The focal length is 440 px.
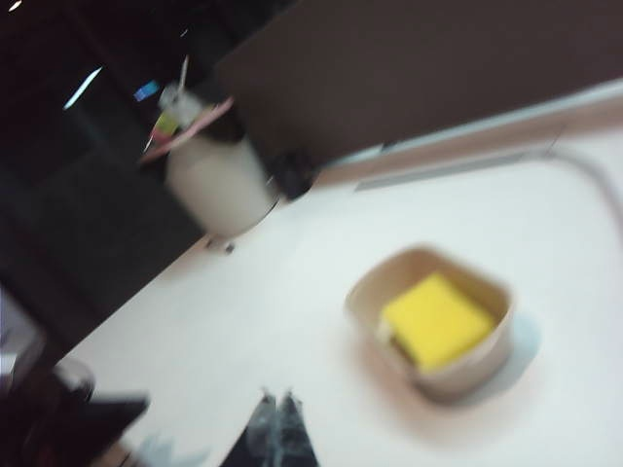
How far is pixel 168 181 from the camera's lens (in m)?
1.023

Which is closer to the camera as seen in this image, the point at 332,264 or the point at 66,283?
the point at 332,264

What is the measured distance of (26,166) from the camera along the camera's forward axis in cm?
241.5

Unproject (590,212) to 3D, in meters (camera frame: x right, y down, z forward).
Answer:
(0.264, -0.019, 0.431)

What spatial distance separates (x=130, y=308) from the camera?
3.465 ft

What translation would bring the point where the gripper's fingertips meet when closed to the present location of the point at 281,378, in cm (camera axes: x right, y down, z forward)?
(-3.1, 12.9, 40.4)

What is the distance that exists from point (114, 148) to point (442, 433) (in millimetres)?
2705

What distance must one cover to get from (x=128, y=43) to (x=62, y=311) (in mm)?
1572

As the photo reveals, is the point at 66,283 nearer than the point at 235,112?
No

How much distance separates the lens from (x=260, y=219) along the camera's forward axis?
105.8 cm

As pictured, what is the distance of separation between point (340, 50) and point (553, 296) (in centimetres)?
60.9

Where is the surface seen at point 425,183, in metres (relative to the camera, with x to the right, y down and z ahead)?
(0.170, -0.076, 0.694)

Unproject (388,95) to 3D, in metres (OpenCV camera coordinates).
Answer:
(0.133, -0.254, 0.824)

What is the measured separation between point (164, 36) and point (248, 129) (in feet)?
6.303

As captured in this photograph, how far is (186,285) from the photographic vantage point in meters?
0.959

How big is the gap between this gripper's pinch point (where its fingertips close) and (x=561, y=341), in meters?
0.315

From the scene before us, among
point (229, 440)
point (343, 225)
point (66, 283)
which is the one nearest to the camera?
point (229, 440)

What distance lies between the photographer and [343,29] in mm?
784

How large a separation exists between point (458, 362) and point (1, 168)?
107.32 inches

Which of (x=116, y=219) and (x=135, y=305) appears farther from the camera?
(x=116, y=219)

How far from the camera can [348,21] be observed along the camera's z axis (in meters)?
0.767

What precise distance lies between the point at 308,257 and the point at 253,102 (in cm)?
50.9

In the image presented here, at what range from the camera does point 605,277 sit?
1.184ft

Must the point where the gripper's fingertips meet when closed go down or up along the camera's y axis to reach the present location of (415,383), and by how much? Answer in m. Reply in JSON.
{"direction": "down", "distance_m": 0.095}

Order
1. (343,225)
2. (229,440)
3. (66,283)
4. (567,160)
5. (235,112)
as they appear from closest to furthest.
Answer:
1. (229,440)
2. (567,160)
3. (343,225)
4. (235,112)
5. (66,283)

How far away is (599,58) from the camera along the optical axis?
0.574 meters

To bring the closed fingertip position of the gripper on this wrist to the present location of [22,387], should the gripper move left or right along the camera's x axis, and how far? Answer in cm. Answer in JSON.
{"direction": "left", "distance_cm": 24.4}
